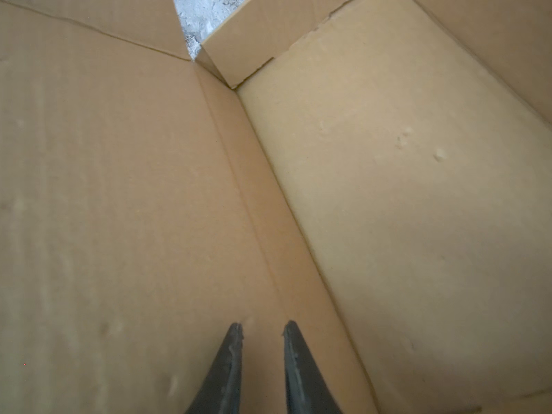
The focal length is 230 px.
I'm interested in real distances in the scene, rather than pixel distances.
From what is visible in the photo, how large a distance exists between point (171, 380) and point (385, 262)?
14.0 cm

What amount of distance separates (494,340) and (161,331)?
172 millimetres

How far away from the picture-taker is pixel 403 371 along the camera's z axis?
0.15 metres

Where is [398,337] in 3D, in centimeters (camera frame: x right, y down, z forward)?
(7.7, 7.8, 15.5)

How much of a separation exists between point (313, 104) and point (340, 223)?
3.84 inches

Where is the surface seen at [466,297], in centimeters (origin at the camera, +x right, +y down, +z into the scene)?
(11.1, 4.9, 14.4)

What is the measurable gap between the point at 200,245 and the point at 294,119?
14.0 cm

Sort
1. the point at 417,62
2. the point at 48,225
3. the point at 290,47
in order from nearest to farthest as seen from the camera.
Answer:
the point at 48,225 < the point at 417,62 < the point at 290,47

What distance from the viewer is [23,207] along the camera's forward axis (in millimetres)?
66

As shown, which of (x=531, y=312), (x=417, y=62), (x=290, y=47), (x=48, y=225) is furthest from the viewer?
(x=290, y=47)

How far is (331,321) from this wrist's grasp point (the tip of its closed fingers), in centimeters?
8.6

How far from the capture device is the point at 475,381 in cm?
13.8

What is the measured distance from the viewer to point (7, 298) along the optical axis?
0.06 m

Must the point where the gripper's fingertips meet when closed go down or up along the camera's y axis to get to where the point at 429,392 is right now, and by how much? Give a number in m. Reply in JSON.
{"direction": "down", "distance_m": 0.053}

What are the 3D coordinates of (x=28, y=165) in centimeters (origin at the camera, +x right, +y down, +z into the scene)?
(-8.1, -1.3, 7.0)

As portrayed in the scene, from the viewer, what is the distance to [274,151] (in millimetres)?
206

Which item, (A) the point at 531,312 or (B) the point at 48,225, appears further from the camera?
(A) the point at 531,312

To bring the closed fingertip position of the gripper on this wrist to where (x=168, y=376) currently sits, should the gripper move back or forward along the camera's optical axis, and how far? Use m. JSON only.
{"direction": "back", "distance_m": 0.018}

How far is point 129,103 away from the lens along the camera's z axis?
112 millimetres

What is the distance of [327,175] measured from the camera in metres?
0.19

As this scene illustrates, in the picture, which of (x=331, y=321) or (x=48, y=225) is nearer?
(x=48, y=225)

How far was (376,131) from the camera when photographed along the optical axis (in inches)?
7.00

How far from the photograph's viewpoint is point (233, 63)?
207 millimetres

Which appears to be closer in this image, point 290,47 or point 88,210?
point 88,210

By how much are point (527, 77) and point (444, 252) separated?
104 mm

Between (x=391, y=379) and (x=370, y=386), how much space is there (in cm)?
1.5

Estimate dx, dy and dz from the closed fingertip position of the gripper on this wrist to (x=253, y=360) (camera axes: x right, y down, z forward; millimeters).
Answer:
(-3, 16, 9)
